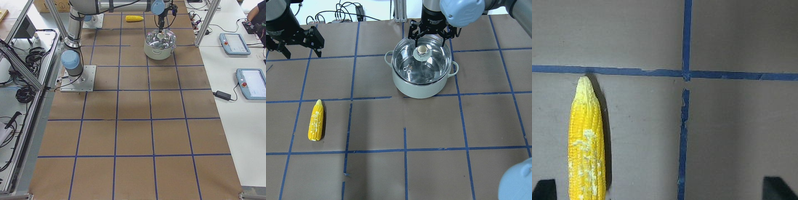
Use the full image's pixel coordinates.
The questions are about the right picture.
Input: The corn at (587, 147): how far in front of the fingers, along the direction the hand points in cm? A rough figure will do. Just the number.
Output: 29
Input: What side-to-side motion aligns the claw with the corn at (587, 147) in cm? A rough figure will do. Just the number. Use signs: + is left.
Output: 7
